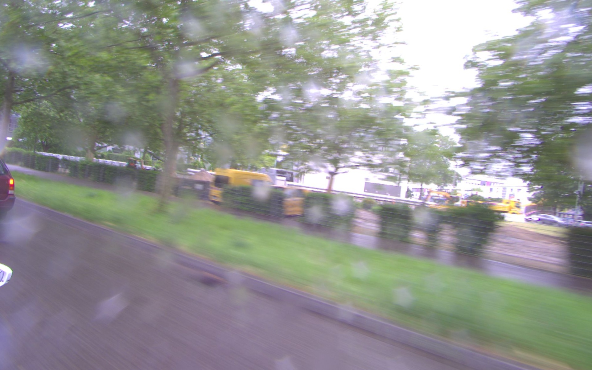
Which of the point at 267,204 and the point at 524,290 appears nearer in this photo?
the point at 524,290

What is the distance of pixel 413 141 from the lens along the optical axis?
14529mm

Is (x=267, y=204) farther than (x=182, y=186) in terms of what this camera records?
No

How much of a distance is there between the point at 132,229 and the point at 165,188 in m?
2.68

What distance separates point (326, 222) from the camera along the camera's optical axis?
47.0 feet

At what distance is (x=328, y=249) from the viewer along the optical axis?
7764mm

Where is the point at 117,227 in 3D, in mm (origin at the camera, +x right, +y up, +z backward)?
(-4077, -749, -6888)

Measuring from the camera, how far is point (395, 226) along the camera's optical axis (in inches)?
498

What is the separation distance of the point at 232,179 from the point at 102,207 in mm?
9863

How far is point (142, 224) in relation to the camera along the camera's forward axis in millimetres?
7365

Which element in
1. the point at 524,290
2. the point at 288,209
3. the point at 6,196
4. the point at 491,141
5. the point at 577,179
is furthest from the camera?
the point at 288,209

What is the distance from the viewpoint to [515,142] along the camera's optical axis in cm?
1167

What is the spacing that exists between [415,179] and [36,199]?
15.9 m

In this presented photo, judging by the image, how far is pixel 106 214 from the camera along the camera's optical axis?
25.6 ft

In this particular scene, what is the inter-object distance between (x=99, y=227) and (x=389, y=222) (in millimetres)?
10234

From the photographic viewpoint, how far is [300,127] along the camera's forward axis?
56.6ft

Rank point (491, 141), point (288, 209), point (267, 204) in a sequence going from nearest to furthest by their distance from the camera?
point (491, 141), point (267, 204), point (288, 209)

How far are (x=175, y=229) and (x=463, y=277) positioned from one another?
6943 mm

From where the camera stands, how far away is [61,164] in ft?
95.9

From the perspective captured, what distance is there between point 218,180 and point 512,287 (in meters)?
16.8

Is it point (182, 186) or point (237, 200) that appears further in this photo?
point (182, 186)

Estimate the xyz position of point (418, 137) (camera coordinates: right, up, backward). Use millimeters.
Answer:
(6280, 2745, -15726)

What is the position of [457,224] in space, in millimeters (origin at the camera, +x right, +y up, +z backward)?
(6033, -1123, -11437)
